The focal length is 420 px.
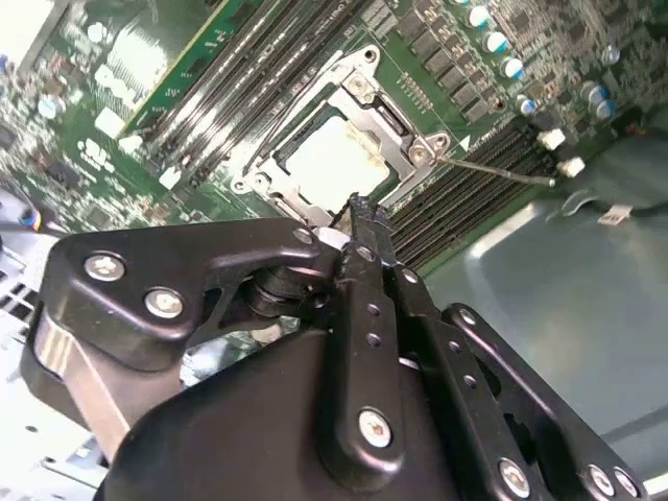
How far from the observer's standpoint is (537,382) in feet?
0.335

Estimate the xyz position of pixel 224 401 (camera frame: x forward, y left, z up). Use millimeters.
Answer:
(62, 16, -23)

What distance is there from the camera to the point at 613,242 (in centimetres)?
18.2

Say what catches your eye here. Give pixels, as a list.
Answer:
- thin wire lever [501, 172]

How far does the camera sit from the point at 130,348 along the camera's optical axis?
0.214ft

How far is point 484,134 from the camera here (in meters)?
0.210

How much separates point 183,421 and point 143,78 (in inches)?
7.39

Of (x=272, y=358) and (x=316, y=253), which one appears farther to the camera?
(x=316, y=253)

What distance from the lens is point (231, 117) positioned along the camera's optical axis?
0.203 meters

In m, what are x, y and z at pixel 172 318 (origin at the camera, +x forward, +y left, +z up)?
(0.068, 0.026, -0.012)

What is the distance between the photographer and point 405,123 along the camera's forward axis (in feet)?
0.677

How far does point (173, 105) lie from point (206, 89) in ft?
0.057

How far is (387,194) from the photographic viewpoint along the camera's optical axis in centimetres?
22.5

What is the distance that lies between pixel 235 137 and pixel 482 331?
153mm

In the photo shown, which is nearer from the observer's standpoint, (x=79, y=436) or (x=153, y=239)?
(x=153, y=239)

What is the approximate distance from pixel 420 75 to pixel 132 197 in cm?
16.5

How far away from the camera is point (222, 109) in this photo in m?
0.201

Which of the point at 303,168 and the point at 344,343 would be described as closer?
the point at 344,343
